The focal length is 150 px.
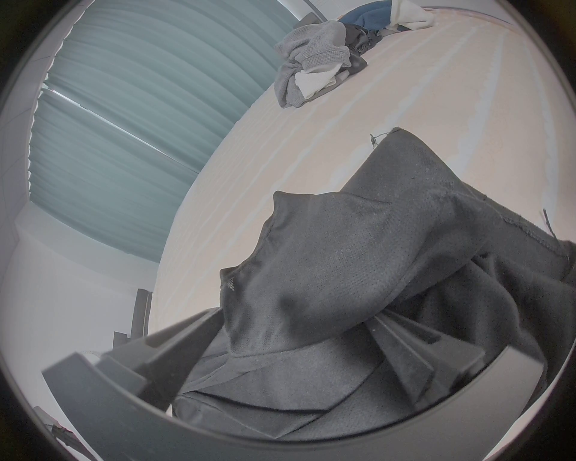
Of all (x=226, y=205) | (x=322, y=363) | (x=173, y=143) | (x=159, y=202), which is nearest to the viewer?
(x=322, y=363)

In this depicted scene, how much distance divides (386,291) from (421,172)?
0.260 feet

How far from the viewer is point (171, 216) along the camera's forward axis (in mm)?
1509

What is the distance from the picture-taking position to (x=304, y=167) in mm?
181

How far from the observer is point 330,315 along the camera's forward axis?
0.272 feet

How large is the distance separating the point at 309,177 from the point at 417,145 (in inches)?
4.33

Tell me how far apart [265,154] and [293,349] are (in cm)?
30.5

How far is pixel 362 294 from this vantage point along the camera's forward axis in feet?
0.242

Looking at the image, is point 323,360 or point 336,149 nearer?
point 323,360

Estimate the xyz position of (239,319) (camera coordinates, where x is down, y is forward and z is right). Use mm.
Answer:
(83, 129, -45)

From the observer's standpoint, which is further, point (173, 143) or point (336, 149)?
point (173, 143)

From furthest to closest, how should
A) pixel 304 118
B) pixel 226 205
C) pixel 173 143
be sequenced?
1. pixel 173 143
2. pixel 226 205
3. pixel 304 118

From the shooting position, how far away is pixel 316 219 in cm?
12.7

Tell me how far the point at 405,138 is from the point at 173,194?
1825mm

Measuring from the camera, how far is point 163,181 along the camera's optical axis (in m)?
1.230

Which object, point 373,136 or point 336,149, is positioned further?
point 336,149

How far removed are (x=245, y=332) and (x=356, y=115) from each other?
26.2 centimetres

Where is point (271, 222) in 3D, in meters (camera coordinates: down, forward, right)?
(-0.009, 0.173, -0.018)

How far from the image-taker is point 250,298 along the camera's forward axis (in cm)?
14.3

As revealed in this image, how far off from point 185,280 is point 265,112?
577mm

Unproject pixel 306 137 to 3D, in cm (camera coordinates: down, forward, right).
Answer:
(-13.6, 20.7, 2.8)

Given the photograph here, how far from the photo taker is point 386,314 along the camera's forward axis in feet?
0.218

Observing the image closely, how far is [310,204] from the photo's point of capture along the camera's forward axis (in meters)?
0.141
